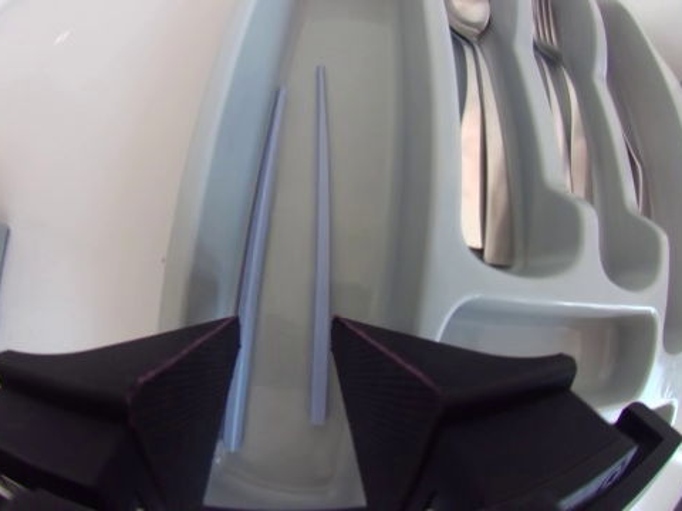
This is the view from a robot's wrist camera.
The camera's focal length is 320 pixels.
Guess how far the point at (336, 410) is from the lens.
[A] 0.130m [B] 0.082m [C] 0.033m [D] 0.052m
[A] 0.130m
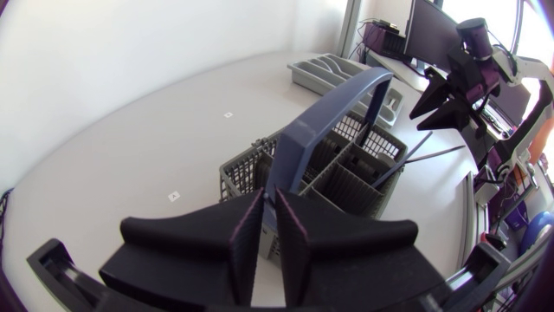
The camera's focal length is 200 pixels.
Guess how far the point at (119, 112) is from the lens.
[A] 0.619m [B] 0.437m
[B] 0.437m
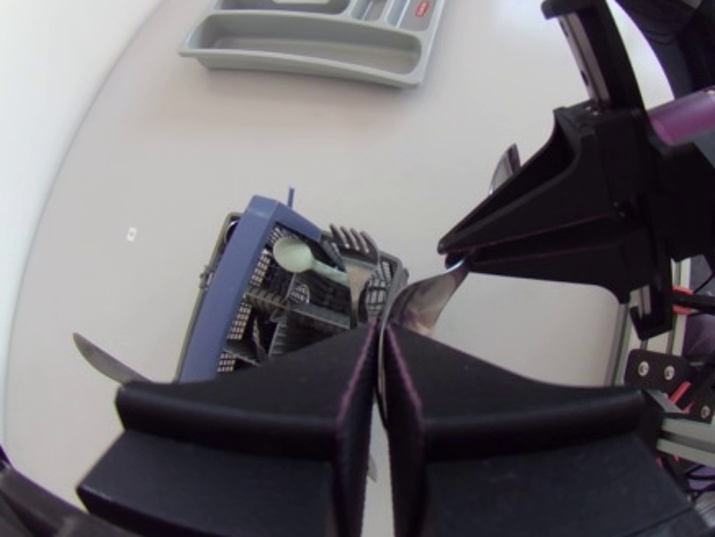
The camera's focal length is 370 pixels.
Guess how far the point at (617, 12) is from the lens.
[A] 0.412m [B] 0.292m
[A] 0.412m
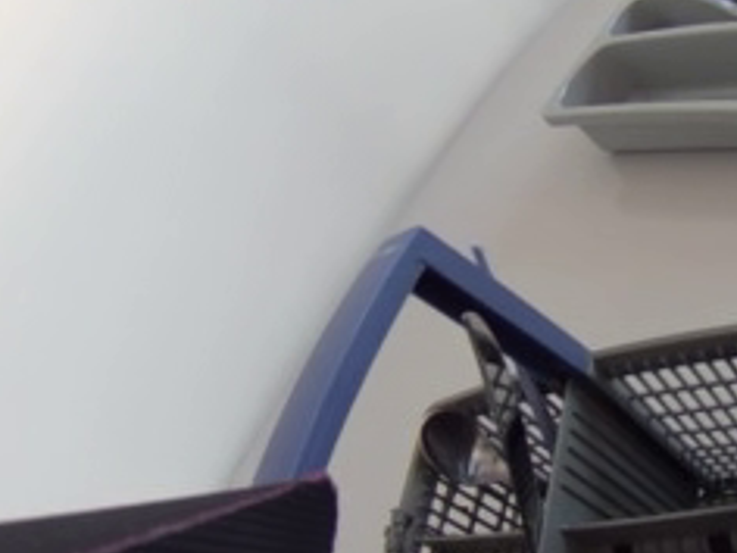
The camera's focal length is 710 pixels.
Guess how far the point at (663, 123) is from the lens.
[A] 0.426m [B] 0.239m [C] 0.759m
[A] 0.426m
